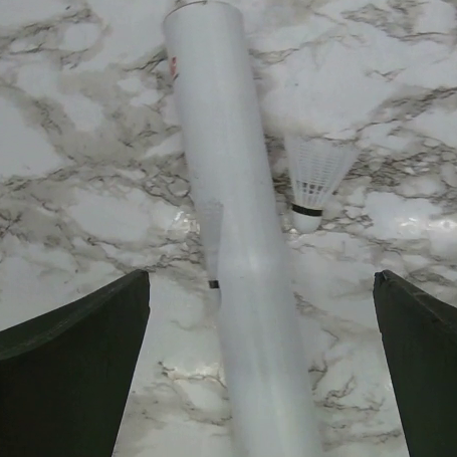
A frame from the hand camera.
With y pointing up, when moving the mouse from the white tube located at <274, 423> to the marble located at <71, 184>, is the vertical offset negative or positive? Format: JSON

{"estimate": "positive"}

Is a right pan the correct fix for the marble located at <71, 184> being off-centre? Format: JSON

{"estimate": "no"}

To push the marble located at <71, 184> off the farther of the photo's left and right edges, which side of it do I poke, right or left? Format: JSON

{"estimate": "left"}

